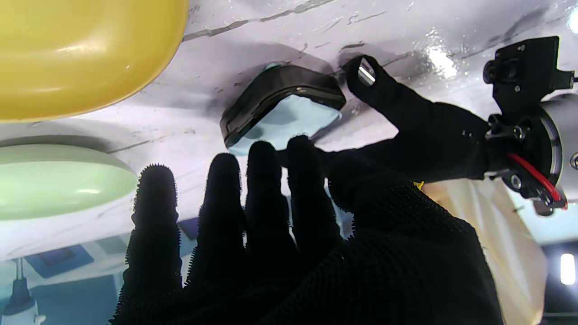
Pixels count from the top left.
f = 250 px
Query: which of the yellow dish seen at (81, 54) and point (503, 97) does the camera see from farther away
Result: Point (503, 97).
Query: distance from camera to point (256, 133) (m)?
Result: 0.156m.
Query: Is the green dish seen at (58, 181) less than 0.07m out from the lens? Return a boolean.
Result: False
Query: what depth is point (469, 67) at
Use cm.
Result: 21.4cm.
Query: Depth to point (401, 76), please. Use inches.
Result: 7.4in.
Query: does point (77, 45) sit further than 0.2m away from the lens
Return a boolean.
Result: False
